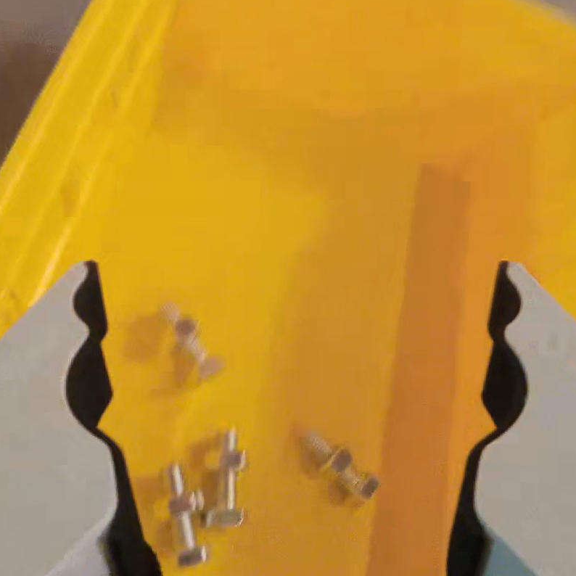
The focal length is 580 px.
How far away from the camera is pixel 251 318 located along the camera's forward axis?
0.274m

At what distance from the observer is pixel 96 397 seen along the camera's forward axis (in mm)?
105

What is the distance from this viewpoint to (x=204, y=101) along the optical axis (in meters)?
0.313

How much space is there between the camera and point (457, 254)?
0.327 metres

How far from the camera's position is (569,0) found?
0.464 meters

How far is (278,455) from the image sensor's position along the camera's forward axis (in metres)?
0.253

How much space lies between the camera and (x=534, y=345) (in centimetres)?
10.0

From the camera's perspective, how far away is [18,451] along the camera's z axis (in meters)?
0.081
